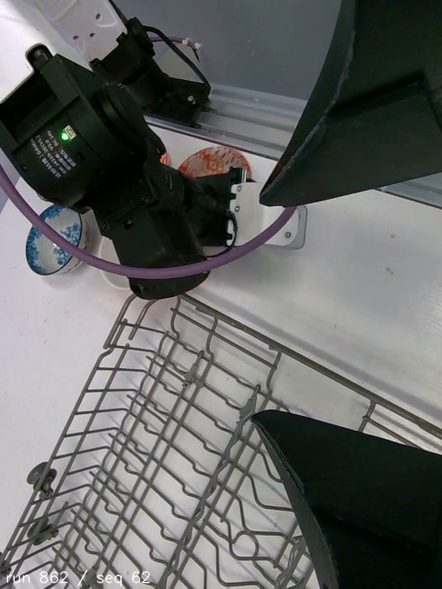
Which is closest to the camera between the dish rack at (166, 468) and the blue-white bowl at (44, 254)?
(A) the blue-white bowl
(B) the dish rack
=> (B)
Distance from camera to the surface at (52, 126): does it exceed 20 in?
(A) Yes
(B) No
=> (B)
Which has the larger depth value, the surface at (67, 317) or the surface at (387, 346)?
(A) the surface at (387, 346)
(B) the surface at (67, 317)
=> (B)
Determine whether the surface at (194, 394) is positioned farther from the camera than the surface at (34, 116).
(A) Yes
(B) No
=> (A)
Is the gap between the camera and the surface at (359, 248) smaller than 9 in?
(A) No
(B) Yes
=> (A)
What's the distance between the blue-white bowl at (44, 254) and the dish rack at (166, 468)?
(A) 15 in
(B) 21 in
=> (A)
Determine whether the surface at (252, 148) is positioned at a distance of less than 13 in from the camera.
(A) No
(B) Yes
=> (A)
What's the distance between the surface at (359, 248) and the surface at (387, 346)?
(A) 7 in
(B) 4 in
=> (B)
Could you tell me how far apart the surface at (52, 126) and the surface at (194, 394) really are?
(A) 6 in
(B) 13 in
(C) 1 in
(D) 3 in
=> (B)
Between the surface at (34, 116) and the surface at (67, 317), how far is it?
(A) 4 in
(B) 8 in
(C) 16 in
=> (C)
